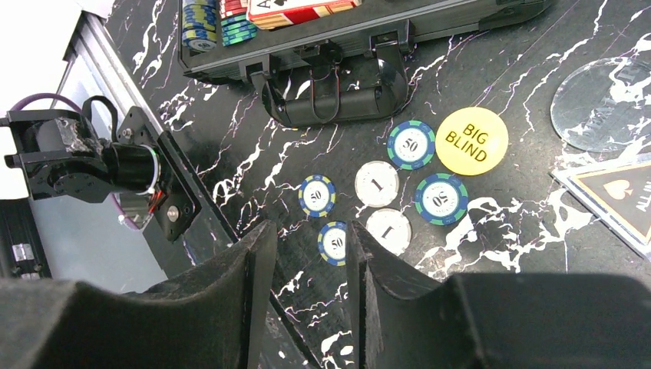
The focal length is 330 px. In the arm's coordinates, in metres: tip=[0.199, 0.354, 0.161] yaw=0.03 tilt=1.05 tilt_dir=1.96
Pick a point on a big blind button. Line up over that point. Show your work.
Big blind button: at (470, 141)
Spot straight below the gripper: (406, 219)
Offset right in the picture ≈ 0.053 m
Offset up in the picture ≈ 0.058 m
Picture right, in the arm's axes = (cos(yaw), sin(yaw)) = (cos(0.03), sin(0.03)) = (1.000, 0.030)
Picture up, in the arm's axes = (-sin(yaw), cos(yaw)) = (-0.030, 1.000)
Move = offset right × picture right + offset up × picture up = 0.053 × (1.000, 0.030) + 0.058 × (-0.030, 1.000) = (0.051, 0.060) m
Goal = tip + move = (0.199, 0.354) + (0.051, 0.060) = (0.250, 0.414) m
Length of the move = √(0.051² + 0.060²) = 0.079 m
Already lined up (within 0.02 m)? 0.079 ≥ 0.02, so no
